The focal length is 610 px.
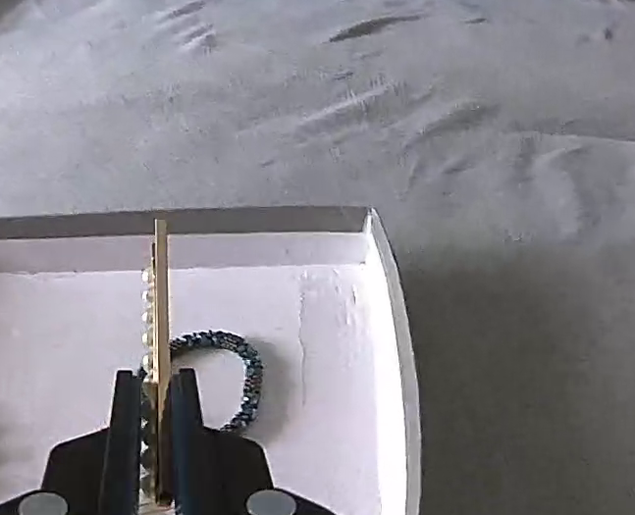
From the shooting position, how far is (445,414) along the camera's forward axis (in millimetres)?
246

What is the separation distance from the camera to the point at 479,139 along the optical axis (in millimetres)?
424

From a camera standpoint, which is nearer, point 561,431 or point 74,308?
point 561,431

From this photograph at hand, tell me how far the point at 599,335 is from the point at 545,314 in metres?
0.03

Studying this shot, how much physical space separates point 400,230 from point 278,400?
13.8 centimetres

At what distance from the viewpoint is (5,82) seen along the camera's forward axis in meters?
0.53

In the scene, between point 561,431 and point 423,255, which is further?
point 423,255

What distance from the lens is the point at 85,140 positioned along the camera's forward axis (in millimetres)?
432

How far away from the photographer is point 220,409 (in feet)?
0.80

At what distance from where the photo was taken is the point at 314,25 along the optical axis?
0.60m

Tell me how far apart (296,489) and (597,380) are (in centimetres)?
14.6

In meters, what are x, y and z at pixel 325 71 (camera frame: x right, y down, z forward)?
(0.012, -0.160, 0.511)

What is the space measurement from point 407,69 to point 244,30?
18.8 cm

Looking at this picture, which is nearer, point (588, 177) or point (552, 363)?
point (552, 363)

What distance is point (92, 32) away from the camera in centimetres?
62.9

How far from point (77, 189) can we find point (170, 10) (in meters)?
0.39

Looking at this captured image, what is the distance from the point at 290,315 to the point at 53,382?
115 millimetres

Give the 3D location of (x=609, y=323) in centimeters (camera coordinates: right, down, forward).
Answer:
(15.2, 3.3, 28.3)

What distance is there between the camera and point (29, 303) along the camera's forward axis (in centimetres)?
29.0

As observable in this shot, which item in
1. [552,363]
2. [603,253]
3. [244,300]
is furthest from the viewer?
[603,253]

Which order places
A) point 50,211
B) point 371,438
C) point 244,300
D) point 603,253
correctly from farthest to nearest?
point 50,211 → point 603,253 → point 244,300 → point 371,438

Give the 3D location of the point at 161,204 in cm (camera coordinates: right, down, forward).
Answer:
(-9.7, -3.3, 36.8)

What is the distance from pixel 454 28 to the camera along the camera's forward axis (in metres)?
0.60
